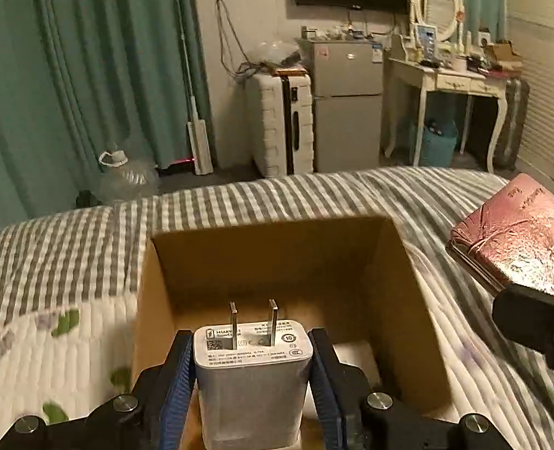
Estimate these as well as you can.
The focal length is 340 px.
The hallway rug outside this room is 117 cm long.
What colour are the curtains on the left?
The curtains are a green-teal colour.
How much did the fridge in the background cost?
I can't tell the fridge's price from this photo.
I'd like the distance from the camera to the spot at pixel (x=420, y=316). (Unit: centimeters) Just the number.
24.4
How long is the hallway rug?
117 cm
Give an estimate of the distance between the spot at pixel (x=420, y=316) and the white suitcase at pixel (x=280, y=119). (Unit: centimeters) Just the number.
155.4
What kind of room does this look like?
A bedroom
